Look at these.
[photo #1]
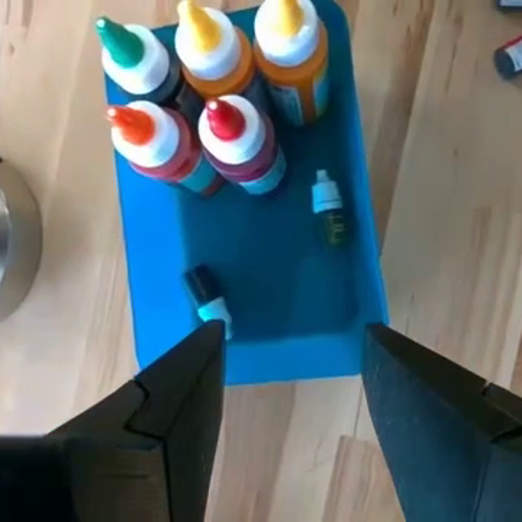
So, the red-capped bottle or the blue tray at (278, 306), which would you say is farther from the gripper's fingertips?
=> the blue tray
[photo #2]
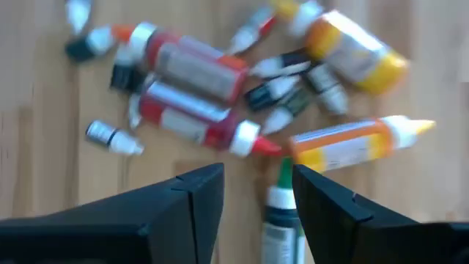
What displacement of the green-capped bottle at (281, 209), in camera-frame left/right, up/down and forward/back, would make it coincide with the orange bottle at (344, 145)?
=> 4.9 cm right, then 5.0 cm up, then 0.2 cm back
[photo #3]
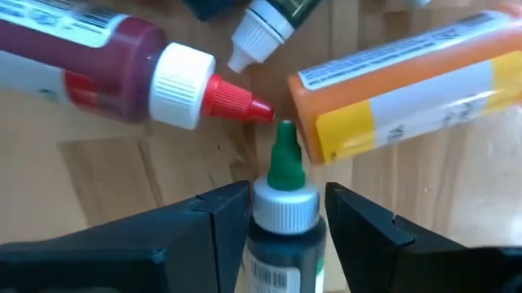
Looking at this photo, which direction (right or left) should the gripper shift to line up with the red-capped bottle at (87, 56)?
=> left
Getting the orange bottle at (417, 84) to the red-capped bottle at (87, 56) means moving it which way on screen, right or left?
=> left
